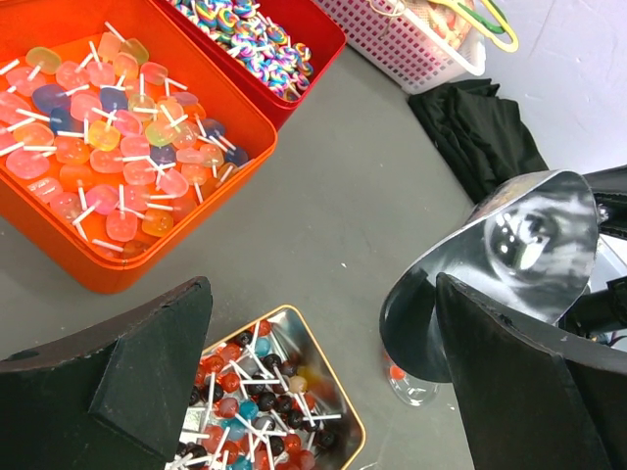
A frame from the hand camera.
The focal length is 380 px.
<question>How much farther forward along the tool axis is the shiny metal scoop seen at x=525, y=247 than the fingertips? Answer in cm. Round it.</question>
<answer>Roughly 2 centimetres.</answer>
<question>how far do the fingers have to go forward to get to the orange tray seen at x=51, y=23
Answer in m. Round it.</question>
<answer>0.22 metres in the pointing direction.</answer>
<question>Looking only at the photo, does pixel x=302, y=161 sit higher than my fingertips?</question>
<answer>Yes.</answer>
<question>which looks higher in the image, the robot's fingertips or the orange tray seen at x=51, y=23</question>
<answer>In the image, the orange tray seen at x=51, y=23 appears higher than the robot's fingertips.</answer>
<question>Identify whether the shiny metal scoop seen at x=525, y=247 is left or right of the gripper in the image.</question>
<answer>The answer is right.</answer>
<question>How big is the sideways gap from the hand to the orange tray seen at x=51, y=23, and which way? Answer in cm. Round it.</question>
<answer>It comes to 20 centimetres left.</answer>
